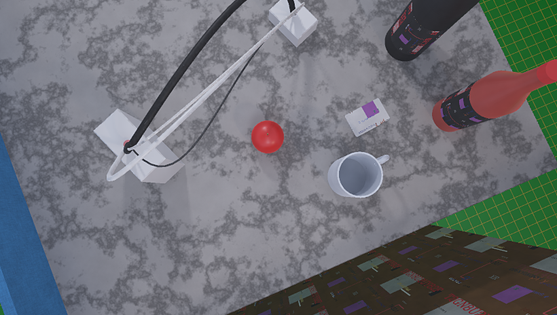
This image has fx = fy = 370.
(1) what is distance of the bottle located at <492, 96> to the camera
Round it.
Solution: about 61 cm
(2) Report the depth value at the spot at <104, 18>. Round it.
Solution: about 81 cm
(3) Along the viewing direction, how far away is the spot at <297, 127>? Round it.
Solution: about 80 cm
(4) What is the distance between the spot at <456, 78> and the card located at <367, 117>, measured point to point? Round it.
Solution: about 22 cm
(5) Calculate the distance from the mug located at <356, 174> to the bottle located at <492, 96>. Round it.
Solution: about 29 cm
